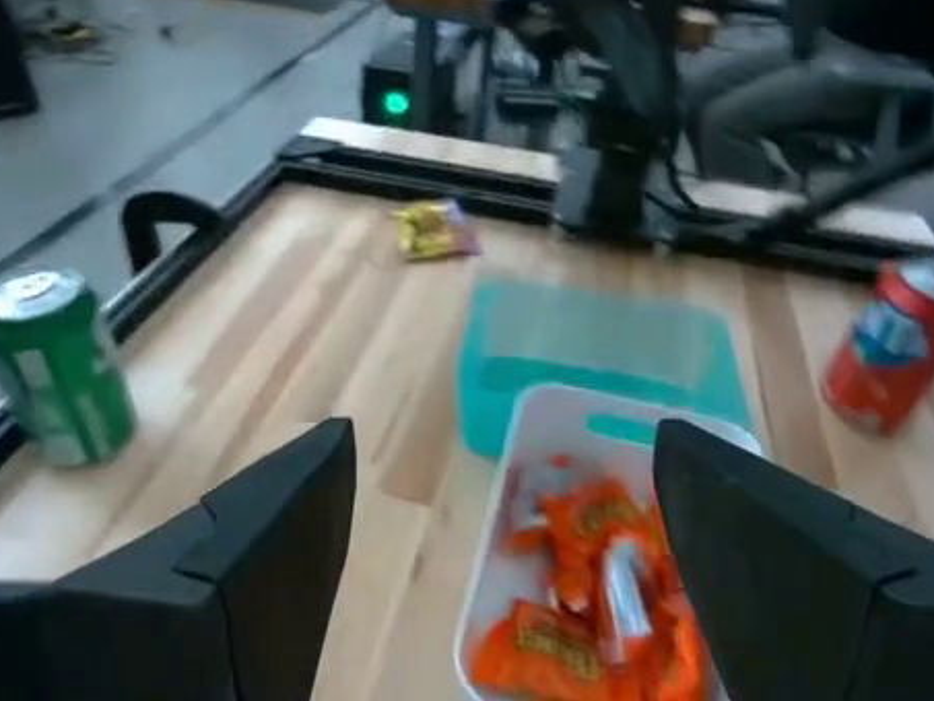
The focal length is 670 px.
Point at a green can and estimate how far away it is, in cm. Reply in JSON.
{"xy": [42, 330], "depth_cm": 36.1}
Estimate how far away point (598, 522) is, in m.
0.388
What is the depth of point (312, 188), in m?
0.746
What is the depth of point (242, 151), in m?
2.819
